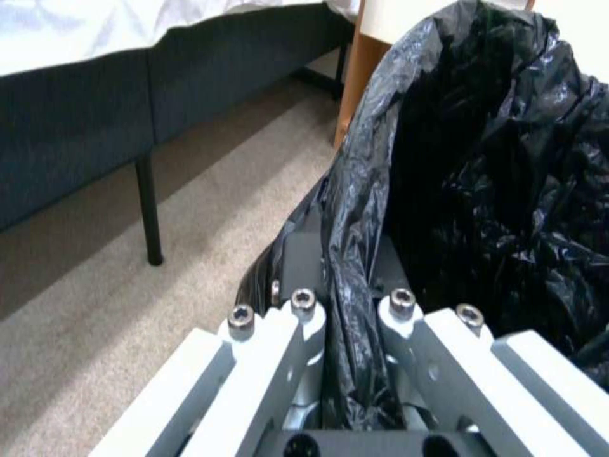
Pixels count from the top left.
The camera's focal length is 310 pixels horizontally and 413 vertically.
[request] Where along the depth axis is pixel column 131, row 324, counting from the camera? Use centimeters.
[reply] 49.1
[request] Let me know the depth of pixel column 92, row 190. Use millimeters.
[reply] 685
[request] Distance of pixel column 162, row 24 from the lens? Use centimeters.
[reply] 35.3
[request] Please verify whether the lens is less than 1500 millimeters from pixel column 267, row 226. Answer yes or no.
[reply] yes
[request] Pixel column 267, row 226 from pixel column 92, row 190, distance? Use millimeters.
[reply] 392
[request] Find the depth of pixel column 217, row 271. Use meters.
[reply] 0.594
